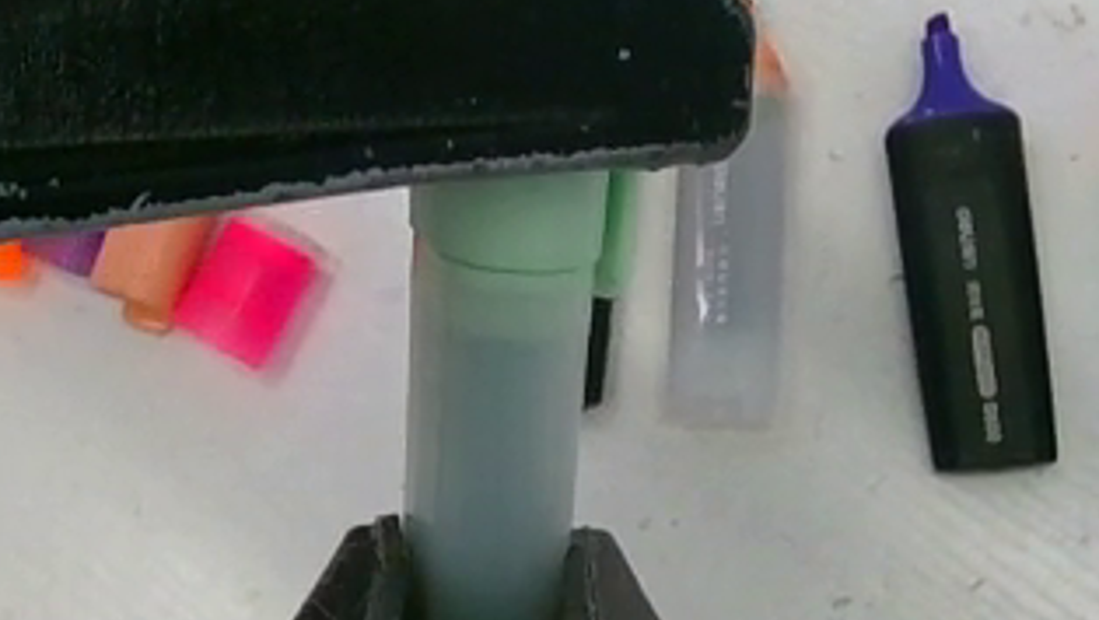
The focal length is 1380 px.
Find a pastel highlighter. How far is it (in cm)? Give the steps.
Location: (145, 260)
Endpoints: (102, 243), (186, 279)
Size in pixels = sqrt((186 - 102)^2 + (279 - 243)^2) = 91 px
Physical size: about 2.3 cm
Depth = focal length * physical size / size in pixels = 1380 * 2.3 / 91 = 34.9 cm
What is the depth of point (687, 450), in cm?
30.0
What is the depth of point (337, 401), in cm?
32.7
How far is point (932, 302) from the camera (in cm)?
28.0
